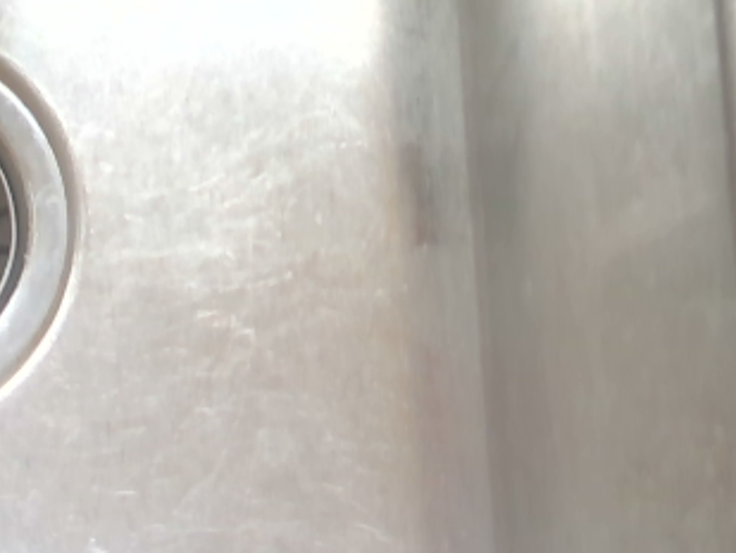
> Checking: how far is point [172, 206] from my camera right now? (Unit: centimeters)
39.1 centimeters from the camera.
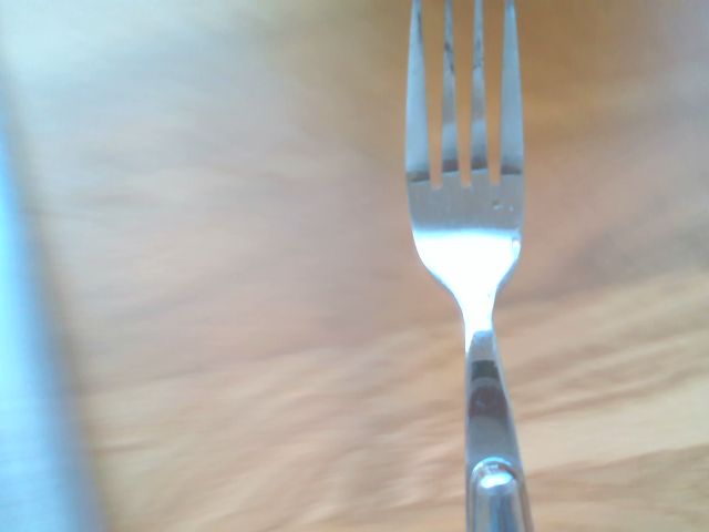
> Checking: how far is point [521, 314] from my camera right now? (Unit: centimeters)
20.0 centimeters from the camera.
